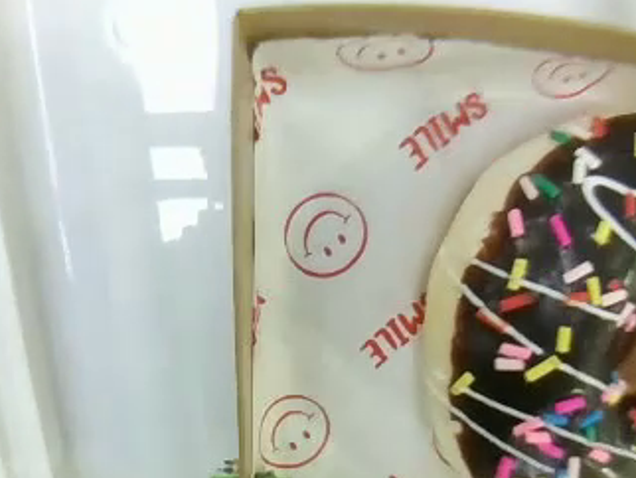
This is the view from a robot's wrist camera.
Next, the distance between the cardboard tray near (x=245, y=222) and the point at (x=469, y=429).
A: 2.1 centimeters B: 1.2 centimeters C: 3.8 centimeters D: 6.6 centimeters

D

Next, the distance between the point at (x=342, y=303) and the point at (x=194, y=135).
A: 1.5 centimeters B: 2.8 centimeters C: 5.2 centimeters D: 9.6 centimeters

C

Next, the distance between the point at (x=577, y=147) and the point at (x=66, y=26).
A: 11.7 centimeters B: 7.1 centimeters

A

Next, the distance between the point at (x=206, y=247) and the point at (x=429, y=46).
A: 11.7 centimeters B: 7.0 centimeters

B

For this image, determine the depth of the cardboard tray near (x=245, y=222).
A: 9.9 centimeters B: 14.8 centimeters

B

how far away is the point at (x=206, y=247) from the camera in this shot
A: 3.5 centimeters B: 37.1 centimeters C: 16.9 centimeters D: 7.7 centimeters

C

